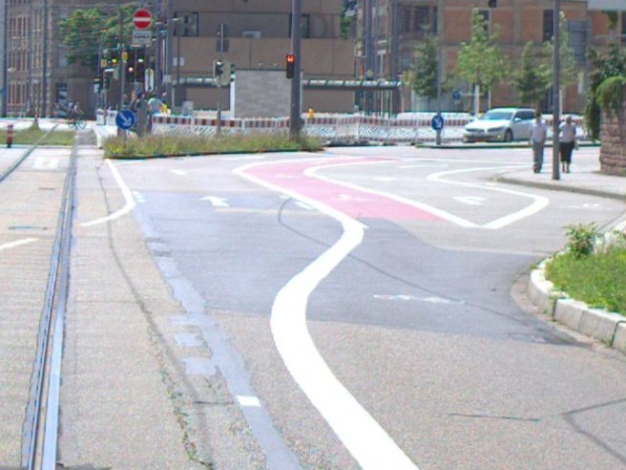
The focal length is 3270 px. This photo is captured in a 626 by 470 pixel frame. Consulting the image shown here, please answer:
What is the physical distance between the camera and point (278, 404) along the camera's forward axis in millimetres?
17084

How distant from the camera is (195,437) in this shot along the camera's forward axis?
15.4 metres

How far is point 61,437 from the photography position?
15.5 meters

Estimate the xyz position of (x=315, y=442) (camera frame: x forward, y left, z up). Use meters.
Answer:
(15.26, -0.01, -0.96)

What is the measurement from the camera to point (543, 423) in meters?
16.9

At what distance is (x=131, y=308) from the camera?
24359 mm

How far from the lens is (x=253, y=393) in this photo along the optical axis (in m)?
17.7

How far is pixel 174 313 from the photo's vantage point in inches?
939

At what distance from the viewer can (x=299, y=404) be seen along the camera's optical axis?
17.2 meters

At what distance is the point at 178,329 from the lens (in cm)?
2215

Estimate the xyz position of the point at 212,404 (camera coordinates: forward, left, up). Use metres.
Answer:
(17.10, 0.53, -0.88)

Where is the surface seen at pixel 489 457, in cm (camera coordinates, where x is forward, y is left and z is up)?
(1517, -81, -101)
